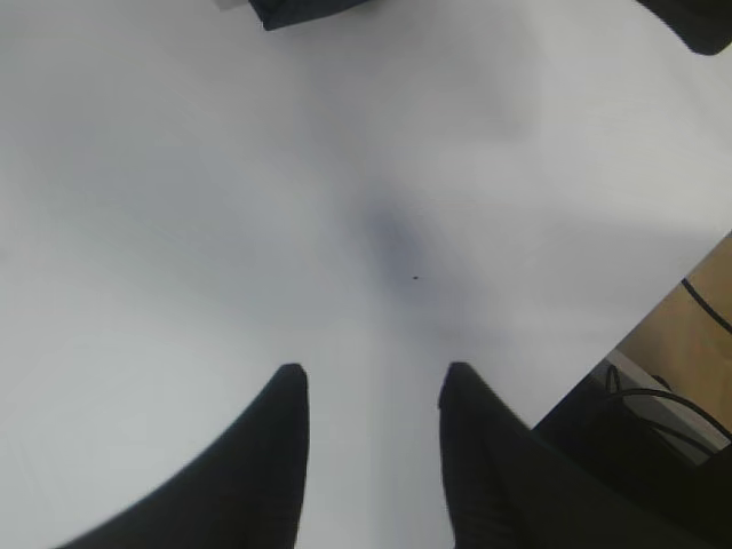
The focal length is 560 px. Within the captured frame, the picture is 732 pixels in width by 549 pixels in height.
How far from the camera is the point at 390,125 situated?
1.013ft

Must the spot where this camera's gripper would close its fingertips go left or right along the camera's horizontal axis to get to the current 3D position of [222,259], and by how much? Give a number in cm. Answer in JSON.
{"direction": "left", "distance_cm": 7.5}

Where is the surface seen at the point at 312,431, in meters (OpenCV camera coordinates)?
(-0.029, 0.096, 0.308)

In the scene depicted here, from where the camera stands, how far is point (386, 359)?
1.044 feet

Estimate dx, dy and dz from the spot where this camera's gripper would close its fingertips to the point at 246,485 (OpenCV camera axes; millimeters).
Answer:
(-18, -5, -46)

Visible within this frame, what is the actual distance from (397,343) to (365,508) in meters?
0.10

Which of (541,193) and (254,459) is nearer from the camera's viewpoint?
(254,459)

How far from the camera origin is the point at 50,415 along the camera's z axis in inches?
10.41

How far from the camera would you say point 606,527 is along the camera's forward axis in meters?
0.06

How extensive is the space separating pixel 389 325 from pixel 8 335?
0.606 ft

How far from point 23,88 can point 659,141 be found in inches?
14.22

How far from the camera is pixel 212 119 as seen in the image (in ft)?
0.91

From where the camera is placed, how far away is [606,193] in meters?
0.36

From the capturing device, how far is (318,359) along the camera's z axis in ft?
1.00

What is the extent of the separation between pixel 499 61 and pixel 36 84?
0.784 ft

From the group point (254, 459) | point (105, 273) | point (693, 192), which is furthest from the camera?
point (693, 192)

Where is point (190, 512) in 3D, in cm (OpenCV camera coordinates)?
(-2.1, 3.0, 6.7)

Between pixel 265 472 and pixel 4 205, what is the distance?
0.23 m

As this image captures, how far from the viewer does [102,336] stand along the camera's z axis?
0.883 ft

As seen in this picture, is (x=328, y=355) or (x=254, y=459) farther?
(x=328, y=355)

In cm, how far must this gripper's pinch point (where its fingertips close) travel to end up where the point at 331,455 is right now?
20.7

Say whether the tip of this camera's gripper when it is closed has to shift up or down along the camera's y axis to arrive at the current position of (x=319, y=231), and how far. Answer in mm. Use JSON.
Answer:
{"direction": "up", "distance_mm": 48}

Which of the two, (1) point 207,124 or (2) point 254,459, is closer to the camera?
(2) point 254,459

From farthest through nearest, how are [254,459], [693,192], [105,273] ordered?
[693,192] → [105,273] → [254,459]

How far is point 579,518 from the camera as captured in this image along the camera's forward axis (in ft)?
0.22

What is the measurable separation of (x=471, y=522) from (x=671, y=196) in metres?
0.35

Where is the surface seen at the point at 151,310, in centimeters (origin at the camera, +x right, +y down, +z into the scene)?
(-10.4, 2.7, 27.5)
